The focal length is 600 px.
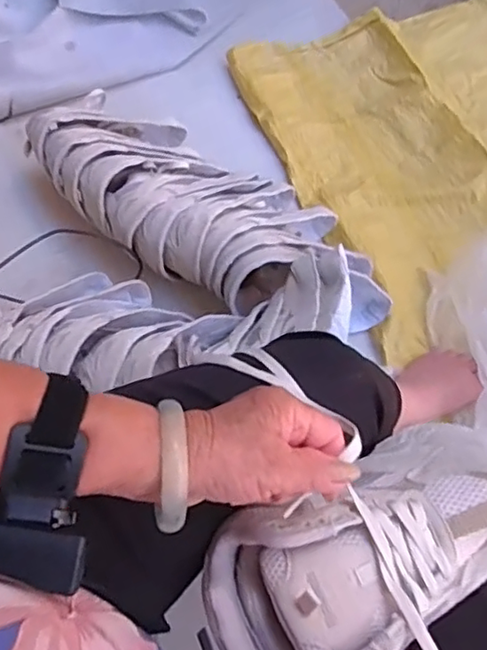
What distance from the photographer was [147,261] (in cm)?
83.0

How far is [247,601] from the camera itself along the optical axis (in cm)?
40.4

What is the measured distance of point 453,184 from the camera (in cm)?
91.9

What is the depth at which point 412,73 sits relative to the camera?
987 millimetres

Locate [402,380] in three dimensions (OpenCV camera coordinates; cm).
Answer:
(20.9, 7.3, 80.3)

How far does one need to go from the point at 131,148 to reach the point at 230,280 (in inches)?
9.08

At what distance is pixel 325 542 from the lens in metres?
0.387

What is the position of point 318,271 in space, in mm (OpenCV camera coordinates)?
(86, -62, 698)

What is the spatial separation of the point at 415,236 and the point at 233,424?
0.662 m

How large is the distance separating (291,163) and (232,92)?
0.602 ft

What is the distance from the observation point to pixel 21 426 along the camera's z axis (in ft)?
0.941

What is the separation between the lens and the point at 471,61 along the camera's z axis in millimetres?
1053

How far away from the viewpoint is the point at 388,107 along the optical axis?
98.2 centimetres

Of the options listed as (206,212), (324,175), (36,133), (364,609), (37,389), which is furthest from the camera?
(324,175)

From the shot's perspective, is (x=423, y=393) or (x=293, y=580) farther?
(x=423, y=393)

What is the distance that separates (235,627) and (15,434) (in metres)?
0.190

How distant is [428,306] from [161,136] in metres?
0.471

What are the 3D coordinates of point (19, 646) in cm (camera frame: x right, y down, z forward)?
(-10.5, 15.0, 29.2)

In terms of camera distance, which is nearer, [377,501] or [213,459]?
[213,459]

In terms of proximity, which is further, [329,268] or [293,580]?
[329,268]

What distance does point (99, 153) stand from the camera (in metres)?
0.802

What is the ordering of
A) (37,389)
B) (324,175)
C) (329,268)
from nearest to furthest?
(37,389) → (329,268) → (324,175)

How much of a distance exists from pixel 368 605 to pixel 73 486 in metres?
0.196
